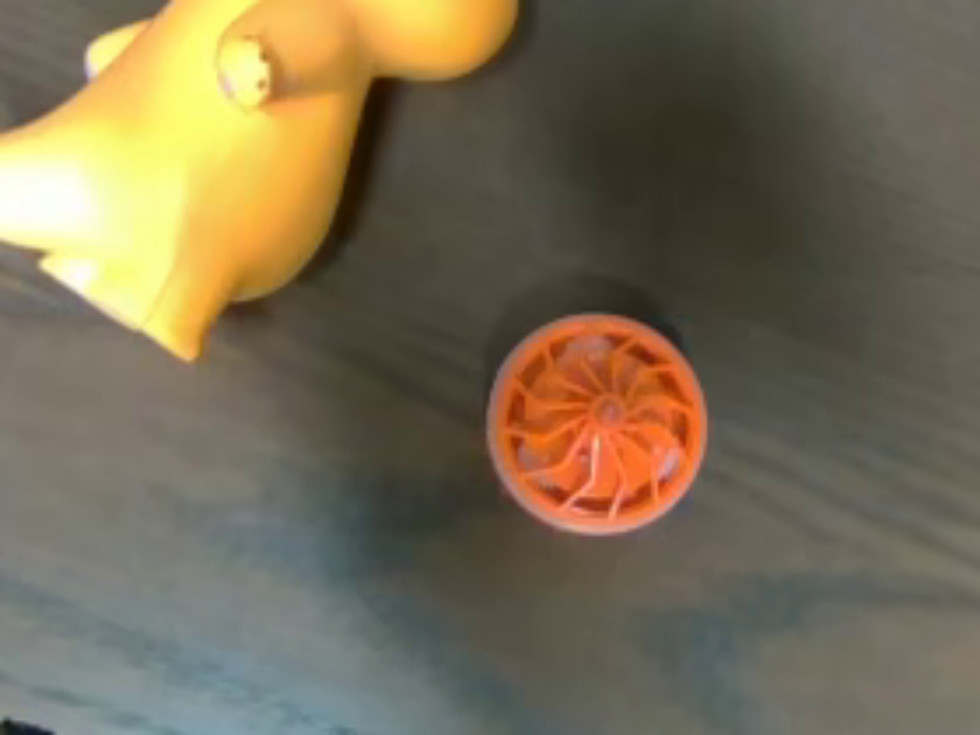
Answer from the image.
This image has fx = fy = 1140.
Prompt: A person stands in front of the camera, facing it. Which of their hands, left or right, is farther from the yellow dinosaur toy?
A. left B. right
Response: A

Prompt: Tap the orange disc on its side farthest from the yellow dinosaur toy. Does it scoot left or right as the camera sees it?
A. right B. left
Response: B

